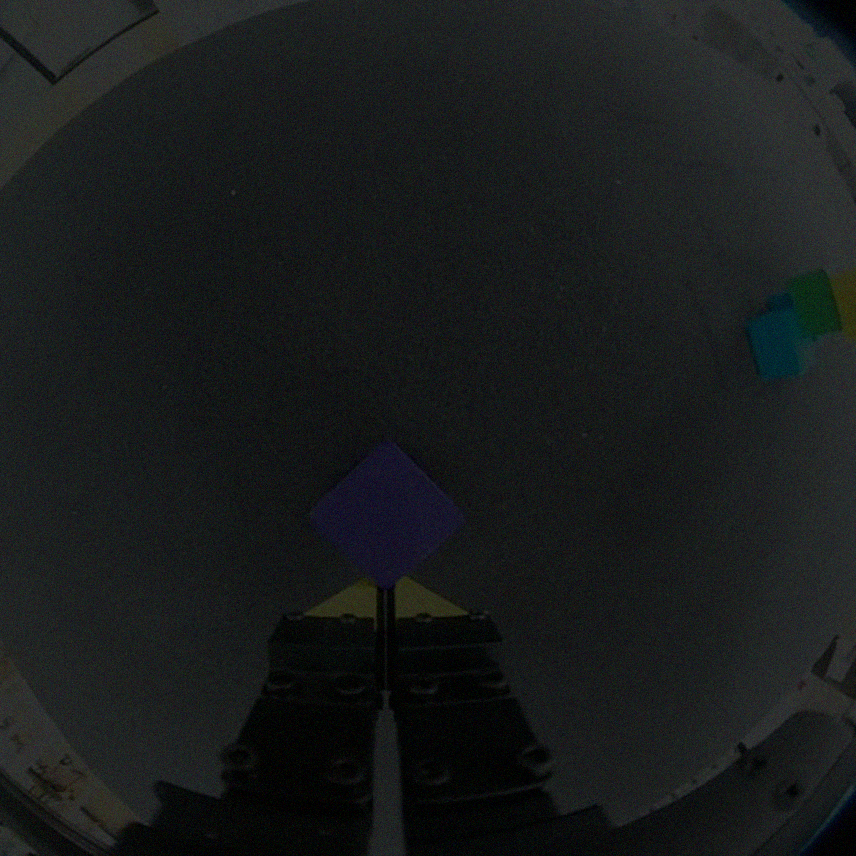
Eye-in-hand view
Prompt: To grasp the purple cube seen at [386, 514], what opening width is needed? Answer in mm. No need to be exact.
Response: about 31 mm

